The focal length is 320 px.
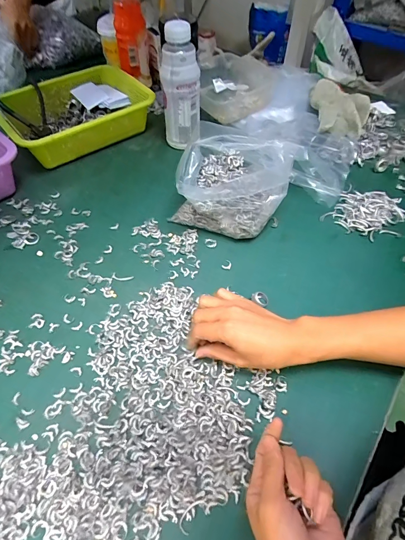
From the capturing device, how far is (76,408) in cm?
34.8

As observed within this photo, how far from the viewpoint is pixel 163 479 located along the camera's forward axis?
1.000 feet

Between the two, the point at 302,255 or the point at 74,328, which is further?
the point at 302,255

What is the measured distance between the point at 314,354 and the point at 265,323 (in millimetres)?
58

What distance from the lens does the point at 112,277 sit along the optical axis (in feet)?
1.482

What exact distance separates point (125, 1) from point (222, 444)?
816mm

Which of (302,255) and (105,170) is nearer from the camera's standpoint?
(302,255)

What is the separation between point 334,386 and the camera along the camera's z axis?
1.181 ft

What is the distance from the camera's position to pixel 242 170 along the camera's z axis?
46.6 cm

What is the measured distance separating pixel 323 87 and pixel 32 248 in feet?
2.116

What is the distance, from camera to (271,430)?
11.47 inches

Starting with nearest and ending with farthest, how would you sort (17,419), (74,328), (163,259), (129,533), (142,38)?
(129,533) < (17,419) < (74,328) < (163,259) < (142,38)

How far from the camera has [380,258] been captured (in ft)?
1.549

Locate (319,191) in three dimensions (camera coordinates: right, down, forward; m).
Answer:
(0.201, -0.134, 0.555)

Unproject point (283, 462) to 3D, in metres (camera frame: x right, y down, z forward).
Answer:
(0.066, 0.158, 0.266)

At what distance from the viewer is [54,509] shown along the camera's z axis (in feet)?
0.966

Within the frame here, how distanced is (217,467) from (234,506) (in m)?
0.034

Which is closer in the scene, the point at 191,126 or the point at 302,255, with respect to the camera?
the point at 302,255

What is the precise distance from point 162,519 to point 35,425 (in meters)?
0.158

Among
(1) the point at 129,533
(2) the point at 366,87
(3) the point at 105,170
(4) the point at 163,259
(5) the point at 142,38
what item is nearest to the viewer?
(1) the point at 129,533

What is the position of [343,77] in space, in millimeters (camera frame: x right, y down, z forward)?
(744, -1013, 1702)

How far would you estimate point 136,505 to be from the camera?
29.6 cm

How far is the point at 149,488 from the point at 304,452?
154 millimetres
